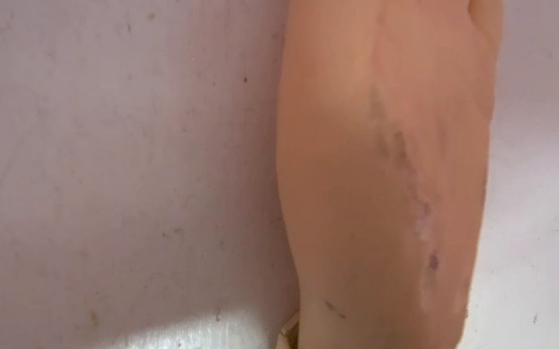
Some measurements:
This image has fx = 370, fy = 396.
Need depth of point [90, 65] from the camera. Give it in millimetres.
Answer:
78
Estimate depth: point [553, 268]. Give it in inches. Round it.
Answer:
10
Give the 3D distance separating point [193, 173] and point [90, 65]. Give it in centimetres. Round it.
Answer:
3
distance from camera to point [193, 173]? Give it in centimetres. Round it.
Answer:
10
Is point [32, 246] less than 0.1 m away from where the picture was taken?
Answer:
yes
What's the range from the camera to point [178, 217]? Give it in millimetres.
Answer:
96
